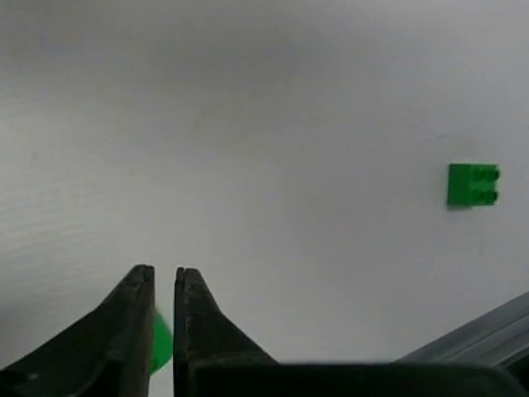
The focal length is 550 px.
The distance from the camera to the bright green lego located at (472,181) is 40.3cm.
The width across the bright green lego located at (472,181) works out to 3.6cm.
